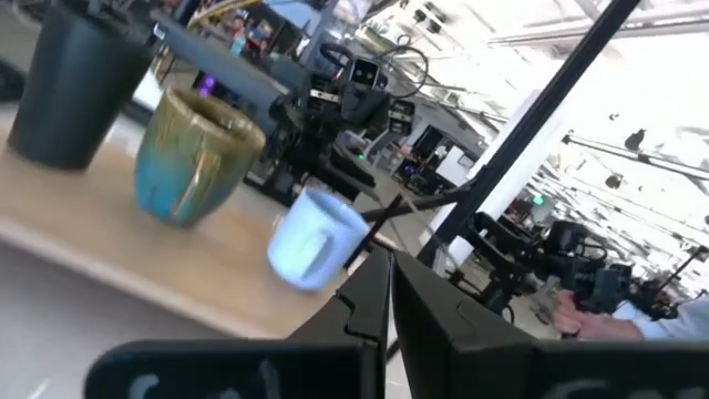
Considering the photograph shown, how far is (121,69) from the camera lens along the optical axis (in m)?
0.29

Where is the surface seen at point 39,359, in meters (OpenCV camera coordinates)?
(-0.203, 0.100, 0.227)

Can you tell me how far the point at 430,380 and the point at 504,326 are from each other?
1.8 cm

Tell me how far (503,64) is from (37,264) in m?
4.87

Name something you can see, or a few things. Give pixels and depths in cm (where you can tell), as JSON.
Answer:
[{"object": "cup", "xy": [76, 67], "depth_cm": 27.1}, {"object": "blue mug", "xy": [316, 239]}, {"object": "brown mug", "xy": [195, 155], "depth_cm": 30.3}]

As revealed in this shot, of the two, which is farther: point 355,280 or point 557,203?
point 557,203

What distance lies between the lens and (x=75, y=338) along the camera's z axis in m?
0.25

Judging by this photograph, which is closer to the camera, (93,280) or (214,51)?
(93,280)

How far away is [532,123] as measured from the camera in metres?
0.68

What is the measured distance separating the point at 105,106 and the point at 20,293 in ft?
0.51

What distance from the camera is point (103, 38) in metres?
0.27

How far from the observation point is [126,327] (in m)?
0.28

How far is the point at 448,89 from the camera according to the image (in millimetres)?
4475

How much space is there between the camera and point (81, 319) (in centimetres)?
26.3

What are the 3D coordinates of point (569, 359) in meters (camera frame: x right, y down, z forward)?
(0.021, 0.015, 0.035)

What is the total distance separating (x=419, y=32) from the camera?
4.45m

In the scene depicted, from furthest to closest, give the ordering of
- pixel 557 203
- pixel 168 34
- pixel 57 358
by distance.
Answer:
pixel 557 203 > pixel 168 34 > pixel 57 358

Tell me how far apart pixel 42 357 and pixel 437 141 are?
170.03 inches
